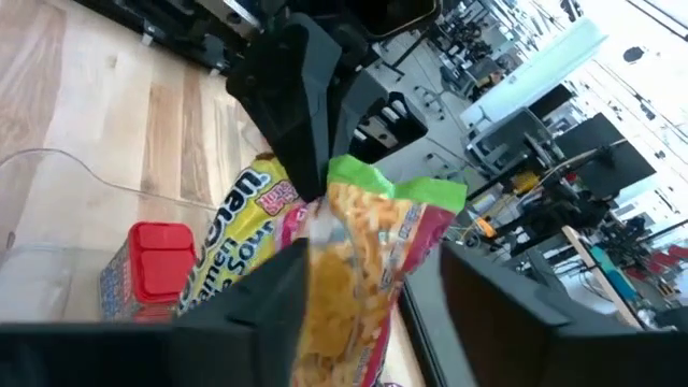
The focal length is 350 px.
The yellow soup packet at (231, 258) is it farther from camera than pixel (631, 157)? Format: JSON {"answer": false}
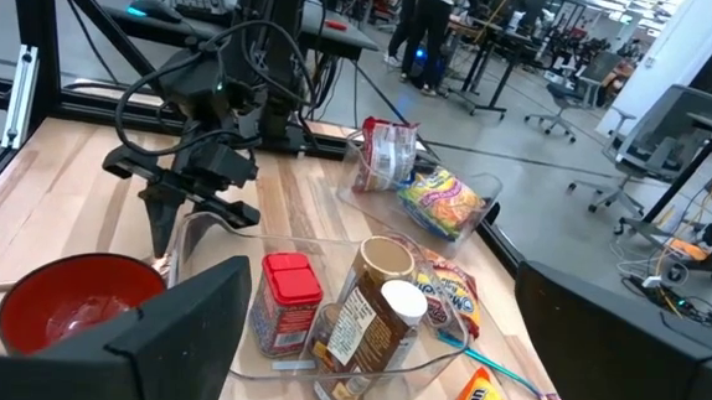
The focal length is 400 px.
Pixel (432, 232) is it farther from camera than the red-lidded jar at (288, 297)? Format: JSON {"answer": true}
